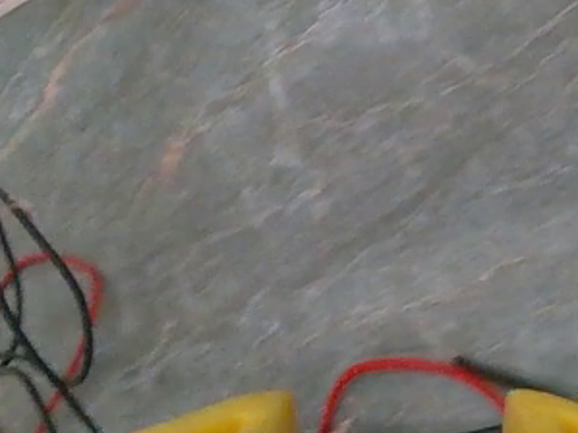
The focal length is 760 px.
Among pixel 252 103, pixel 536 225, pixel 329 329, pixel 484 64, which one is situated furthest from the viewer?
pixel 252 103

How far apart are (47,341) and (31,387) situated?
0.02 metres

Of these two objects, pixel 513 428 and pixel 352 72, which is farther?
pixel 352 72

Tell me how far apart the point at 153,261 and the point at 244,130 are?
2.69 inches

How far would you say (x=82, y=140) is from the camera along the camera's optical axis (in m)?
0.38

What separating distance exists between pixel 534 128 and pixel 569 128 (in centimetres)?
1.1

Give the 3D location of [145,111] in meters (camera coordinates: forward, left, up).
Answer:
(0.353, 0.064, 0.048)

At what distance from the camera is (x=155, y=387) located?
12.33 inches

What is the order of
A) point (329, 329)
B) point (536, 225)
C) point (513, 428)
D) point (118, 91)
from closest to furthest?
1. point (513, 428)
2. point (536, 225)
3. point (329, 329)
4. point (118, 91)

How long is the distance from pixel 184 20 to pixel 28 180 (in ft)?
0.41

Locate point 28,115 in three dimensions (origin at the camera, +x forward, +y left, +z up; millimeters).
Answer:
(418, 136, 55)

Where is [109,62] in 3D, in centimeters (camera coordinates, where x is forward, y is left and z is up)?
(38.0, 8.7, 7.6)

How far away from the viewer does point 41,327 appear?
37.2 cm

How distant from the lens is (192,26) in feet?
1.12

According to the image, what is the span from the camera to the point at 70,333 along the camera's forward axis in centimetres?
35.6

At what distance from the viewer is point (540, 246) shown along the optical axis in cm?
21.6

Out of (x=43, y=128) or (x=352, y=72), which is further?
(x=43, y=128)

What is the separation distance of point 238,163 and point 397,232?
0.08m

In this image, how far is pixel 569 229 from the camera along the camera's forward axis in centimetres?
21.1

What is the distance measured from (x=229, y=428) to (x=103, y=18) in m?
0.34

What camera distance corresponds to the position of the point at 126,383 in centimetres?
32.5

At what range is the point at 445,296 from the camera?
234 millimetres

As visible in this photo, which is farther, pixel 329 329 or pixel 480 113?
pixel 329 329
